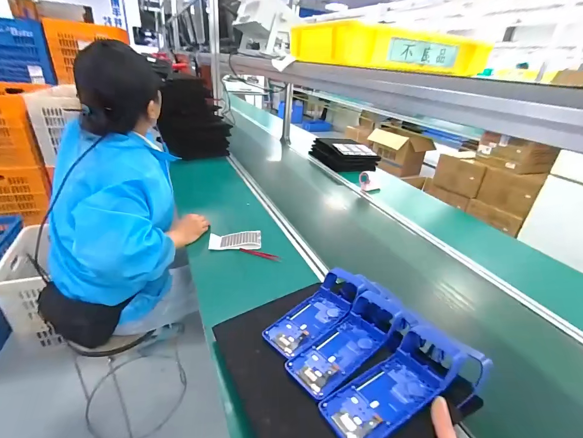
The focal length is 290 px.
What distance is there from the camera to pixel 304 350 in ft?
1.65

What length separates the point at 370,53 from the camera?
0.62 meters

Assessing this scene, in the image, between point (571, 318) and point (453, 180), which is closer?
point (571, 318)

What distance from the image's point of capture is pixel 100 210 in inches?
24.52

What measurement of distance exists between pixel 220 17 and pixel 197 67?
0.34 metres

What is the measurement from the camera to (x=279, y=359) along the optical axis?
0.49m

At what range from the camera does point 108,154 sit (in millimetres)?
690

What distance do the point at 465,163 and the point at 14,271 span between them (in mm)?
2434

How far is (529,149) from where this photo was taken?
1544 millimetres

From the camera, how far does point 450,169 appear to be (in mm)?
1898

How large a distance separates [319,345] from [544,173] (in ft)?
5.39

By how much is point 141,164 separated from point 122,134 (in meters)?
0.12

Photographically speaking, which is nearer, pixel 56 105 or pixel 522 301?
pixel 522 301

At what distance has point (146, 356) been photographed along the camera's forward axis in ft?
4.49

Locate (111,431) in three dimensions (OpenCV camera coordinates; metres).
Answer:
(-0.647, 0.764, 1.059)

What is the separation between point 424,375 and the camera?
17.47 inches

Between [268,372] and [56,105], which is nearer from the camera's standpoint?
[268,372]

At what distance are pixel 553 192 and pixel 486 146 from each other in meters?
0.50

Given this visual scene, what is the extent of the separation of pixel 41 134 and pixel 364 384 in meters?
2.29

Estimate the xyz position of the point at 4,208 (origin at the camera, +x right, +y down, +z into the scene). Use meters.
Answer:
(-1.848, -0.067, 1.898)

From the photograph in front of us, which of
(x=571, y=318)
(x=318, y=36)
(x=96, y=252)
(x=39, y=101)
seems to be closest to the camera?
(x=96, y=252)

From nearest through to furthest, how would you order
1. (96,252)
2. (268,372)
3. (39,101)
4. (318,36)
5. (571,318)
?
1. (268,372)
2. (96,252)
3. (318,36)
4. (571,318)
5. (39,101)

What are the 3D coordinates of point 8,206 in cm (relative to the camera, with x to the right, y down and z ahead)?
(-182.9, -8.3, 190.7)
